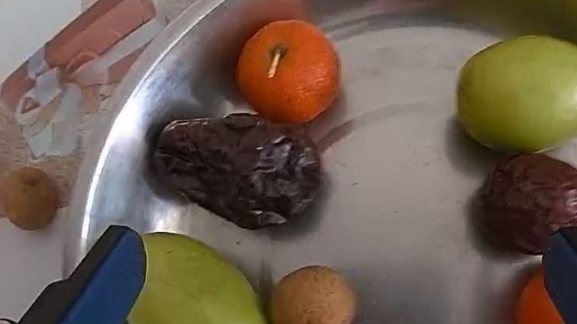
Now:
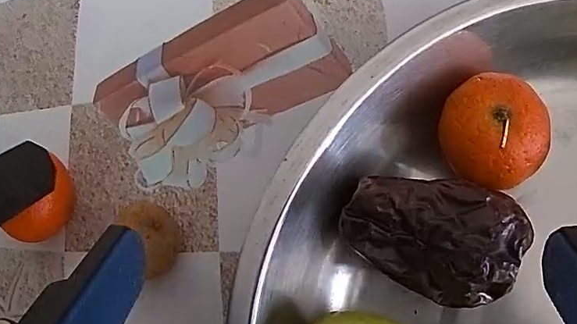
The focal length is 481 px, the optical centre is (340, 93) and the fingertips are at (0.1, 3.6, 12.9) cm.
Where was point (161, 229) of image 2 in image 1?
[34, 186]
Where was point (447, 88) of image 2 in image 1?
[246, 39]
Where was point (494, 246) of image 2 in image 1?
[267, 164]
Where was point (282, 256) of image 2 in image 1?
[106, 192]
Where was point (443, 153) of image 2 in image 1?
[242, 94]
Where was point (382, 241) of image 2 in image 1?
[185, 171]
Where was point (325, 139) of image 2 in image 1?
[132, 92]
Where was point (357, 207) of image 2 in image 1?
[164, 144]
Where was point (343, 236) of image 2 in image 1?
[161, 172]
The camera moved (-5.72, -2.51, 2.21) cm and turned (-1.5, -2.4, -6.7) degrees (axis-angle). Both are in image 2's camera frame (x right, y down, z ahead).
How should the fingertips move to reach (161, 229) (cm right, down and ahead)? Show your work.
Same point in image 1: (34, 186)
Lens distortion: too large to triangulate
Depth ≈ 13.9 cm
Right of the camera ≈ -5.6 cm
Down from the camera ≈ 4.2 cm
From the fingertips = (right, down, depth) - fingertips = (-5.6, 4.2, 13.9) - (0.1, 3.6, 12.9) = (-5.7, 0.6, 1.0) cm
Would closing now pinch that exact spot? no
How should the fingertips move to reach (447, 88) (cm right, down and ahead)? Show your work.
Same point in image 1: (246, 39)
Lens distortion: small
Corrected for the turn = (246, 39) rotated by (1.5, 2.4, 6.7) degrees = (274, 17)
Shift in x = 274 - 447 = -173 px
Pixels from centre = 274 - 340 = -66 px
Depth = (focal length · move right - pixels from centre · move ahead) / shift = (481 · (-5.72) - (-66) · 2.21) / (-173) = (-2751.32 - (-145.86)) / (-173) = -2605.46 / (-173) = 15.1 cm
Right of the camera = (x - centre x) · depth / focal length = (447 - 340) · 15.1 / 481 = 3.4 cm
Down from the camera = (y - centre y) · depth / focal length = (88 - 93) · 15.1 / 481 = -0.2 cm
From the fingertips = (right, down, depth) - fingertips = (3.4, -0.2, 15.1) - (0.1, 3.6, 12.9) = (3.3, -3.8, 2.2) cm
Would closing now pinch that exact spot? no
